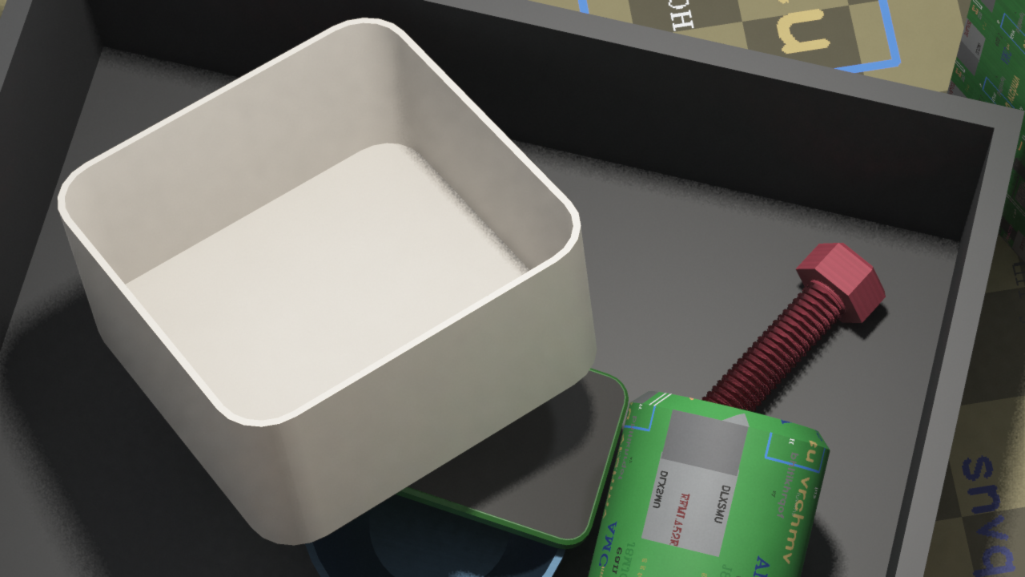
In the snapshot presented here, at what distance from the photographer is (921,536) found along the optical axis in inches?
44.28

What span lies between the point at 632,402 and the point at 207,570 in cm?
19.8

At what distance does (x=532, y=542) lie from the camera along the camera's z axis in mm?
1236

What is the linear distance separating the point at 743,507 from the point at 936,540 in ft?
0.450

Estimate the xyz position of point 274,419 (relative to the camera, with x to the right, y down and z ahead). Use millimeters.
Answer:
(-85, 47, 1088)

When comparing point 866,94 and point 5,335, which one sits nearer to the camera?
point 866,94

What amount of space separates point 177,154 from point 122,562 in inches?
6.86

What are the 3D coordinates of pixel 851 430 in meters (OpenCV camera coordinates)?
(0.140, 0.059, 1.263)

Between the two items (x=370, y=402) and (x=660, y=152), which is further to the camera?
(x=660, y=152)

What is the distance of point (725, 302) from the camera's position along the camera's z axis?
1.285 m

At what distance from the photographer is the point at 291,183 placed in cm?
125.2

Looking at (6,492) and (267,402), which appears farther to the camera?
(6,492)

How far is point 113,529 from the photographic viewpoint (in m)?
1.255

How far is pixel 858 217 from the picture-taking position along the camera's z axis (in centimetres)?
129.6

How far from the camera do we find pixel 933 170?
1.234m

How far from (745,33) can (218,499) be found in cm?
30.7

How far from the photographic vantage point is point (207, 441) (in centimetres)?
113.9
